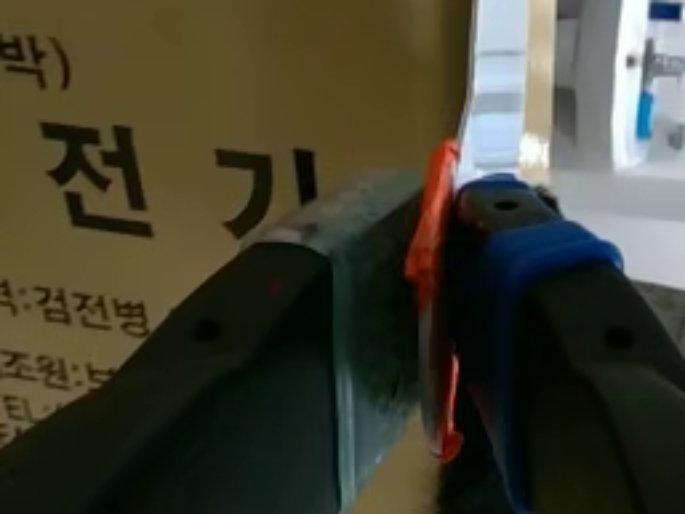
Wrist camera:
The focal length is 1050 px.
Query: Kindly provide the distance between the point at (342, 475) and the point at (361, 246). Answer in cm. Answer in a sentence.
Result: That's roughly 2.3 cm.
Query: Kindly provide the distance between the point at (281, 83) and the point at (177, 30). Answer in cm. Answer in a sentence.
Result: That's roughly 1.6 cm.
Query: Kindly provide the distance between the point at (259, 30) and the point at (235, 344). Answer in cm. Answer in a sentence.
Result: That's roughly 6.5 cm.
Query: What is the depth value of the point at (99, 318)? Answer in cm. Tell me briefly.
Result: 18.5 cm from the camera.
